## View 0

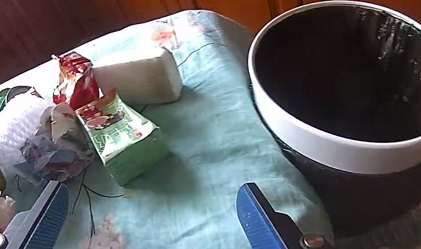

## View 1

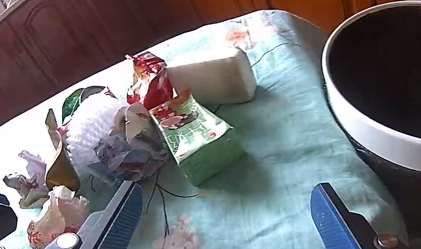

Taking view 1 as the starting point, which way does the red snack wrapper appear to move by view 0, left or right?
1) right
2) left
2
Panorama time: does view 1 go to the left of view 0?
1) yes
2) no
1
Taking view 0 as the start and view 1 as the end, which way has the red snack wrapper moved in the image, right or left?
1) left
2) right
2
